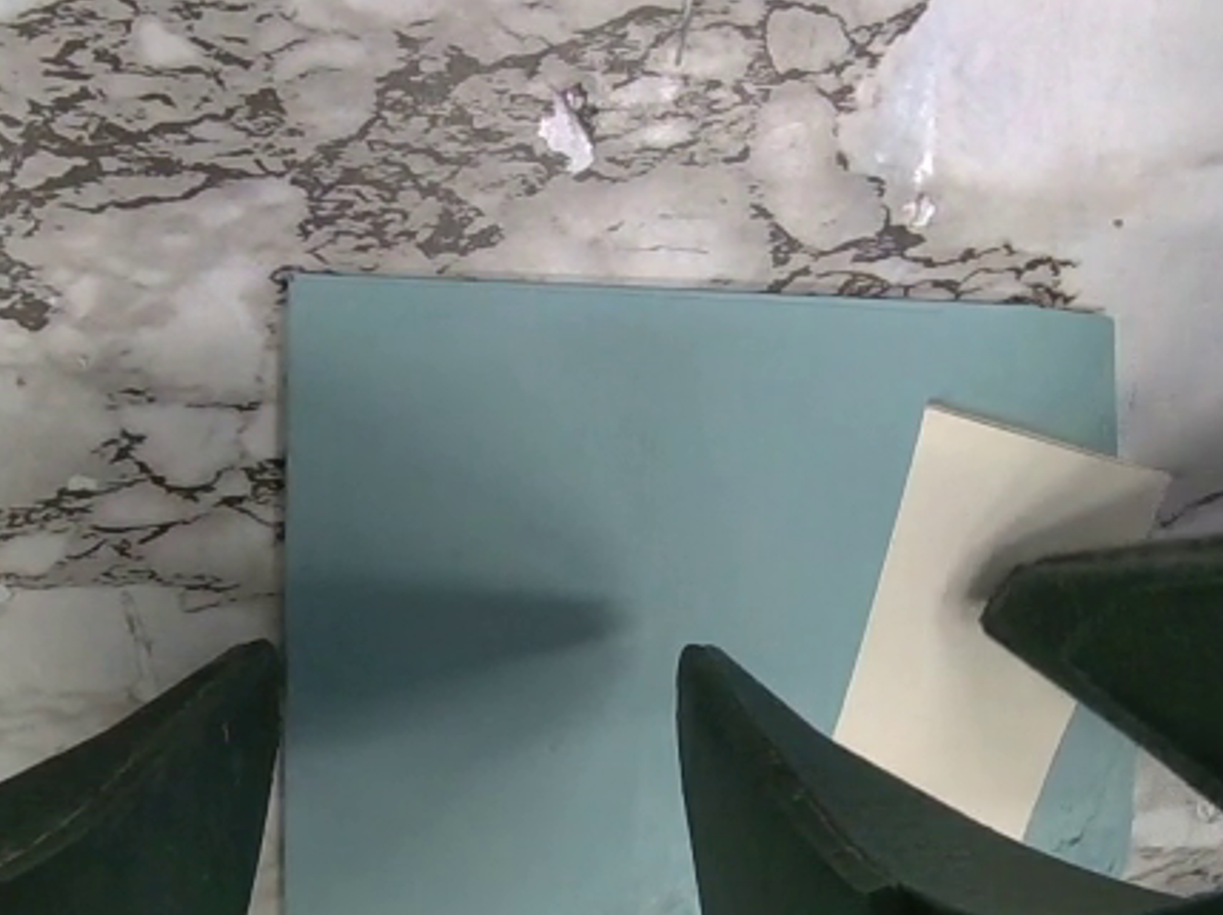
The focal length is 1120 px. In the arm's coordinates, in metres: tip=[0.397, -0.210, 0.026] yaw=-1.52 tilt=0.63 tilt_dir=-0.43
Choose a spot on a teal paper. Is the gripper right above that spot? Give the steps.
Teal paper: pixel (554, 488)
Where the gripper would land: (448, 635)
Error right in the picture ≈ 0.015 m
Error up in the picture ≈ 0.020 m
Picture right, in the arm's axes = (cos(yaw), sin(yaw)) = (cos(-1.52), sin(-1.52)) = (0.051, -0.999)
Picture up, in the arm's axes = (-sin(yaw), cos(yaw)) = (0.999, 0.051)
Move = error right · picture right + error up · picture up = 0.015 · (0.051, -0.999) + 0.020 · (0.999, 0.051) = (0.021, -0.014) m
New position = tip + move = (0.397, -0.210) + (0.021, -0.014) = (0.418, -0.224) m
Distance to move = √(0.021² + (-0.014)²) = 0.025 m
Lined up (within 0.02 m)? 0.025 ≥ 0.02, so no
